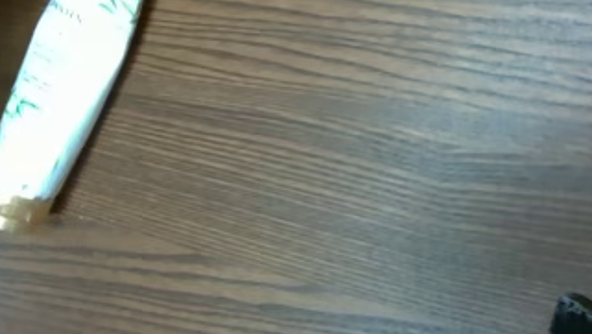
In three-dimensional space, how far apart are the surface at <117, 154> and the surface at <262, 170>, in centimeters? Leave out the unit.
10.6
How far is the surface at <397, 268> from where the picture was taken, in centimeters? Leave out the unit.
33.1
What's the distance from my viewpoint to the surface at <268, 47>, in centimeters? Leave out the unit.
34.7
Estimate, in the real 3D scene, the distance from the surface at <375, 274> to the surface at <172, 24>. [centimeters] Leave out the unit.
19.4
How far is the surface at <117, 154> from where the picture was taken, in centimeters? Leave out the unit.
39.2
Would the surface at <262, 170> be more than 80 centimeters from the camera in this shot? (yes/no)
No.
